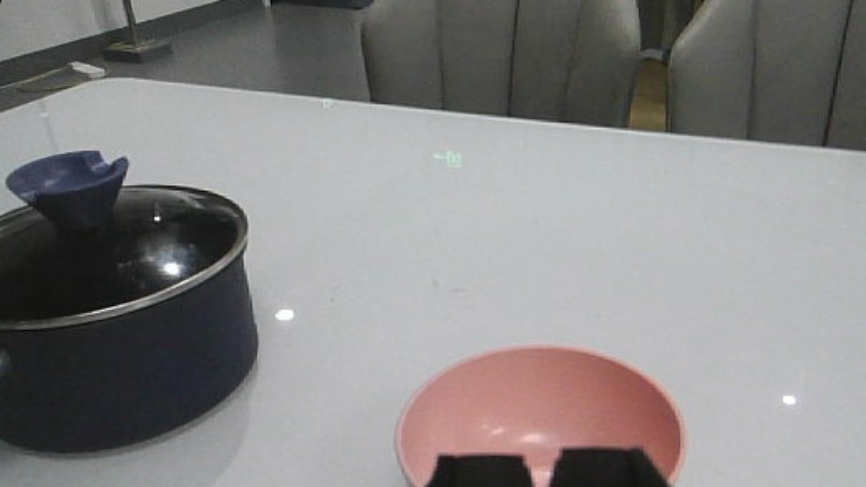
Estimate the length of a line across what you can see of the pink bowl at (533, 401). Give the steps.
Actual span ≈ 13.1 cm
Edge pixels: (398, 426), (681, 426)
Span in the image = 681 − 398 = 283 px
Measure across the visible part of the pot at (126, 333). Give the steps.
Actual span ≈ 15.5 cm
Edge pixels: (126, 161), (126, 443)
Span in the image = 443 − 161 = 282 px
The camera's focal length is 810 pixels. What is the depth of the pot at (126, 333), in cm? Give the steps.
Depth = focal length × actual span / span in the image = 810 × 15.5 / 282 = 44.5 cm
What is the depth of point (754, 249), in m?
0.663
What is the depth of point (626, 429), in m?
0.418
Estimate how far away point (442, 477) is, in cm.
11.1
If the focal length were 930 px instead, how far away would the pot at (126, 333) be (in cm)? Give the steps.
Depth = focal length × actual span / span in the image = 930 × 15.5 / 282 = 51.1 cm
